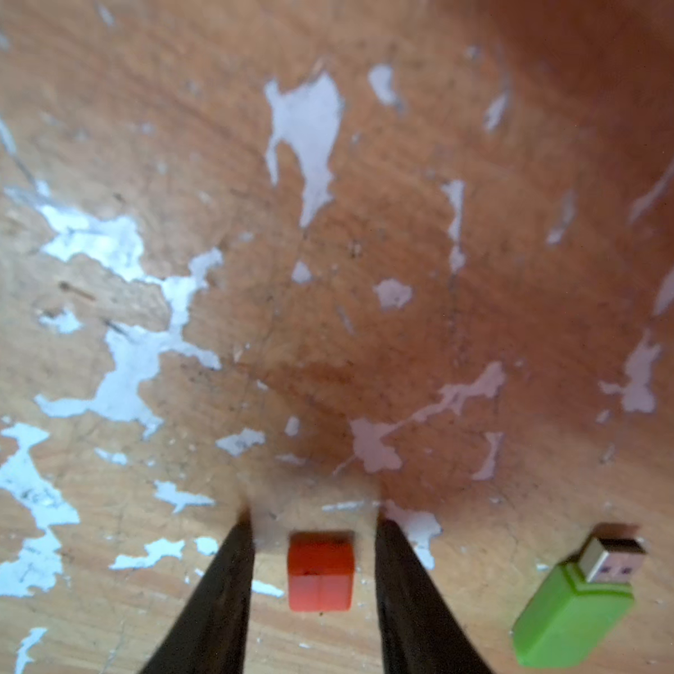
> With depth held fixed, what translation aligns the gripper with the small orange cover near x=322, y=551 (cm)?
Right 0.1 centimetres, then down 0.4 centimetres.
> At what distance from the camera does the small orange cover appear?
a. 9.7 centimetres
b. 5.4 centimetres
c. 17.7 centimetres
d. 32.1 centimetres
a
